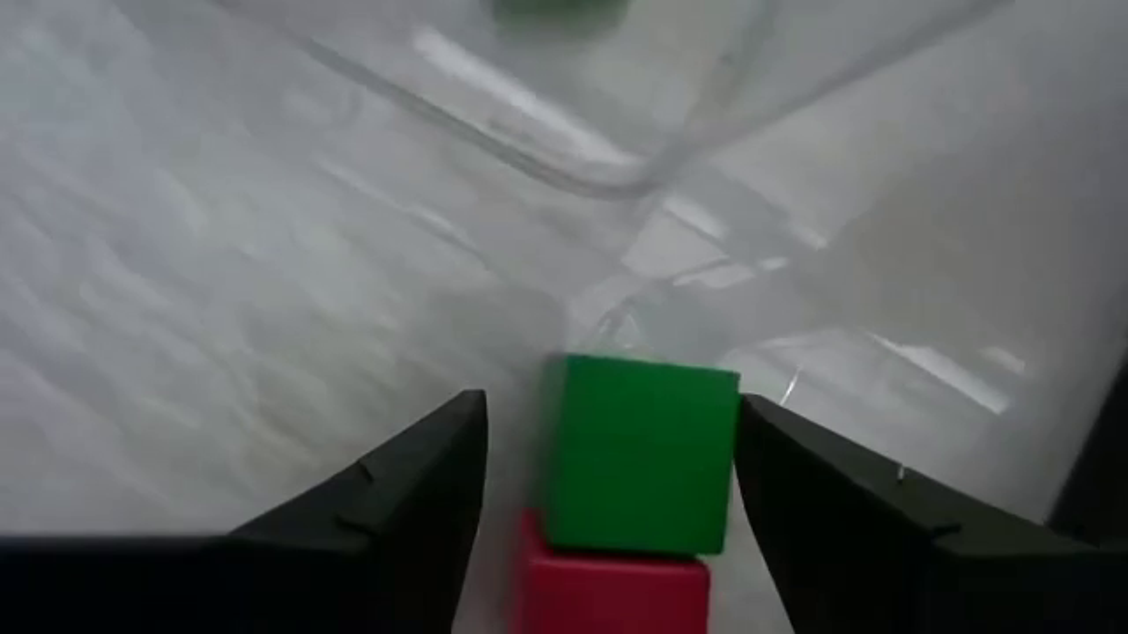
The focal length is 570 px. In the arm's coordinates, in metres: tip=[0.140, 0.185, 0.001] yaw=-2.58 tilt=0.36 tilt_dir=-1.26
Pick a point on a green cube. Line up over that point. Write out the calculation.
Green cube: pixel (640, 458)
Spot straight below the gripper: (618, 415)
Error right in the image ≈ 0.000 m
Error up in the image ≈ -0.005 m
Image right, in the arm's axes = (cos(yaw), sin(yaw)) = (cos(-2.58), sin(-2.58)) = (-0.846, -0.533)
Image up, in the arm's axes = (-sin(yaw), cos(yaw)) = (0.533, -0.846)
Move = error right · image right + error up · image up = 0.000 · (-0.846, -0.533) + (-0.005) · (0.533, -0.846) = (-0.003, 0.004) m
Goal = tip + move = (0.140, 0.185) + (-0.003, 0.004) = (0.137, 0.189) m
Distance to move = √((-0.003)² + 0.004²) = 0.005 m
Lined up already (within 0.02 m)? 0.005 < 0.02, so yes
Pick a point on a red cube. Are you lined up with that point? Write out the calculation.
Red cube: pixel (589, 592)
Spot straight below the gripper: (618, 415)
Error right in the image ≈ -0.008 m
Error up in the image ≈ -0.026 m
Image right, in the arm's axes = (cos(yaw), sin(yaw)) = (cos(-2.58), sin(-2.58)) = (-0.846, -0.533)
Image up, in the arm's axes = (-sin(yaw), cos(yaw)) = (0.533, -0.846)
Move = error right · image right + error up · image up = -0.008 · (-0.846, -0.533) + (-0.026) · (0.533, -0.846) = (-0.007, 0.026) m
Goal = tip + move = (0.140, 0.185) + (-0.007, 0.026) = (0.133, 0.211) m
Distance to move = √((-0.007)² + 0.026²) = 0.027 m
Lined up (within 0.02 m)? 0.027 ≥ 0.02, so no
